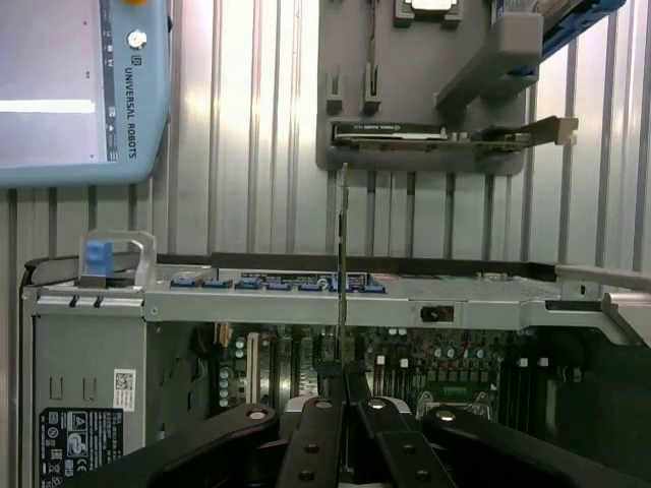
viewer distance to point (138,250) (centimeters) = 27.5
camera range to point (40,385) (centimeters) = 23.8
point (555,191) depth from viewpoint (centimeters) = 40.5
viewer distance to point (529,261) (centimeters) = 40.3
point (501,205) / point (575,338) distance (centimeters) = 14.1
